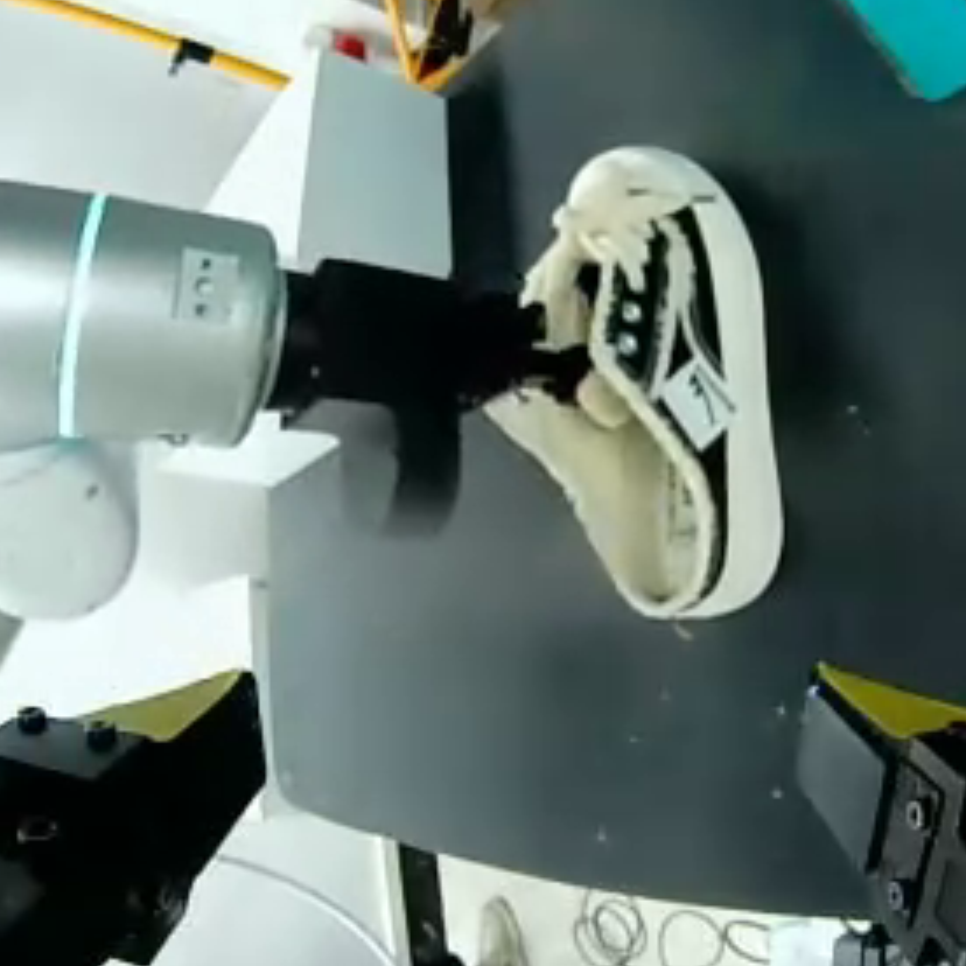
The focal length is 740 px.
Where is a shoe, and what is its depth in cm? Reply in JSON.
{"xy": [715, 495], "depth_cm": 31.0}
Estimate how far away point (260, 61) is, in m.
2.159
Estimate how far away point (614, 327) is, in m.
0.330
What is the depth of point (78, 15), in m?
1.114
